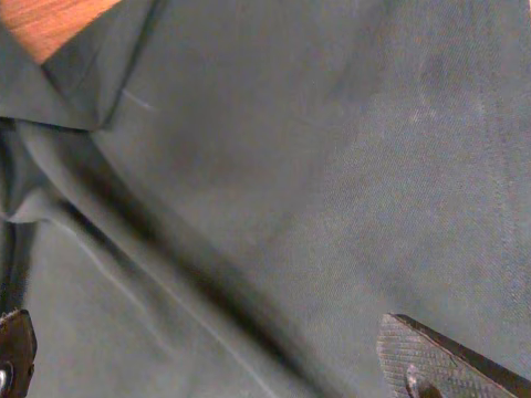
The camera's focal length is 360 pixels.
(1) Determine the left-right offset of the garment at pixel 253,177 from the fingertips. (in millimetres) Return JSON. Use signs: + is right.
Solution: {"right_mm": 20}
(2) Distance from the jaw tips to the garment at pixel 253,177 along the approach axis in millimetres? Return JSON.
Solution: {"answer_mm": 103}
